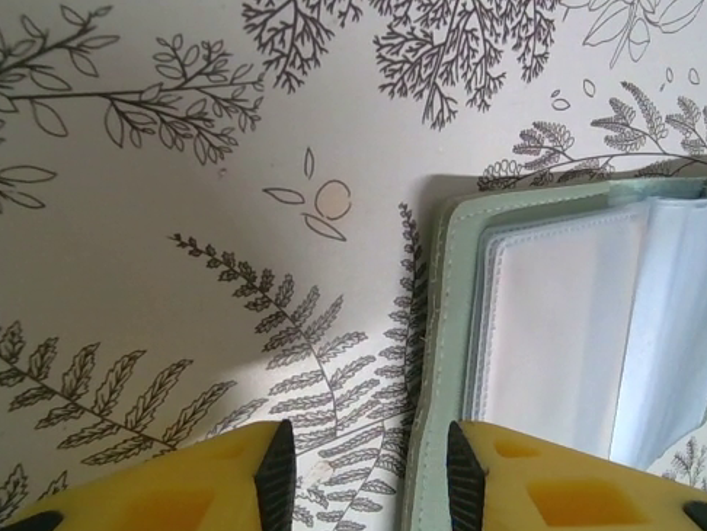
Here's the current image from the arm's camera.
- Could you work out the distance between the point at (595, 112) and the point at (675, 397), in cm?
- Around 11.0 centimetres
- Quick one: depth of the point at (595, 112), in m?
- Around 0.133 metres
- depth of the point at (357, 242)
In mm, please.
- Around 106 millimetres
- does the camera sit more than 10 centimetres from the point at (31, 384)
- No
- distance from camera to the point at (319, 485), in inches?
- Around 4.7 inches
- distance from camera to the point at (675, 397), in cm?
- Around 18.9 centimetres
